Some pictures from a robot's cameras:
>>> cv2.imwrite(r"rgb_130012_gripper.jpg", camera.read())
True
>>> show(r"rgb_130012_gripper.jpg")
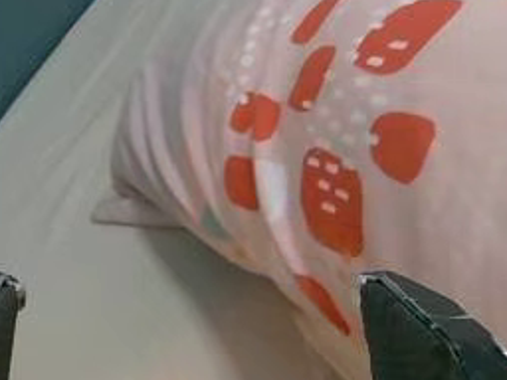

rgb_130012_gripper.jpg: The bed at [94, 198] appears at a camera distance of 656 mm.
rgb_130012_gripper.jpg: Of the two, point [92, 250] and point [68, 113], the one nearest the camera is point [92, 250].
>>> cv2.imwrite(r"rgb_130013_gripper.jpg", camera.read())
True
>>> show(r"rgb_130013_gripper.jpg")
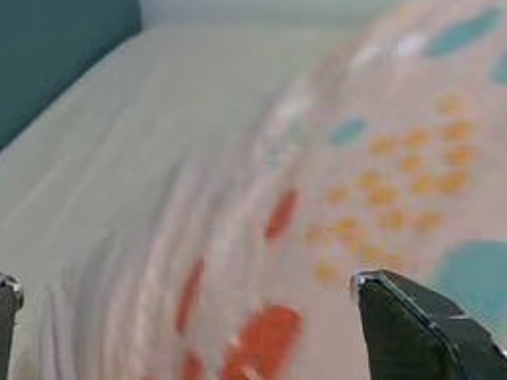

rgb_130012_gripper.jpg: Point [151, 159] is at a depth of 509 mm.
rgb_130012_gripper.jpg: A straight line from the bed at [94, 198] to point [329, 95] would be 408 mm long.
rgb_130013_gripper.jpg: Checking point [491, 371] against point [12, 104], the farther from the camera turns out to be point [12, 104].
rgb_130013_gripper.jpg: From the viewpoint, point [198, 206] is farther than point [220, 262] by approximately 60 mm.
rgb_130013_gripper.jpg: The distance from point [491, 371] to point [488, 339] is 5 mm.
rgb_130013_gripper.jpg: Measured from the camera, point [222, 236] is 353 mm away.
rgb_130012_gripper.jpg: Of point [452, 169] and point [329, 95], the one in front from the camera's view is point [452, 169].
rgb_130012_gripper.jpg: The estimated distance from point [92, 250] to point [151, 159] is 129 mm.
